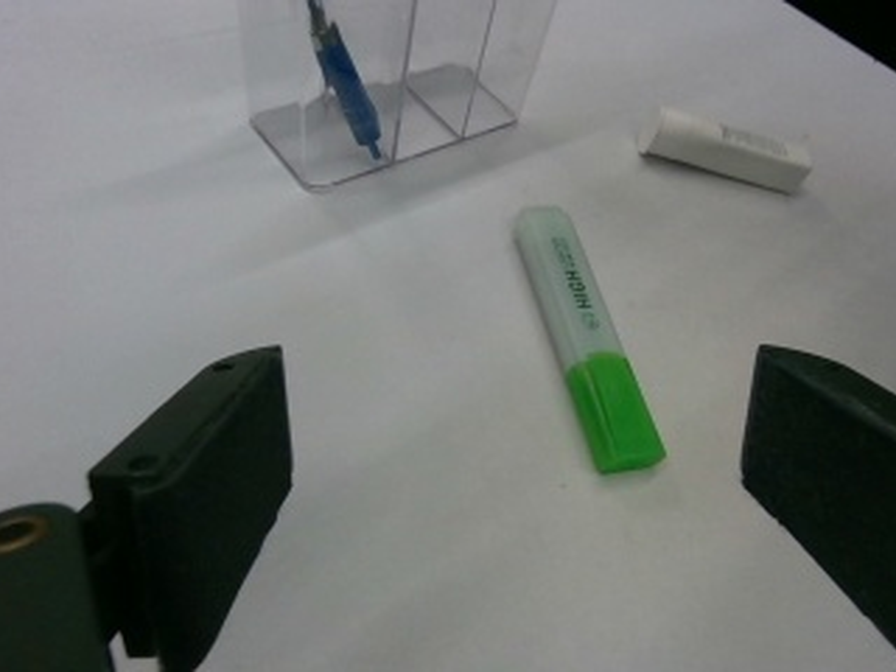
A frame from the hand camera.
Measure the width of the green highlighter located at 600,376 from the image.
The green highlighter located at 600,376: about 2.5 centimetres.
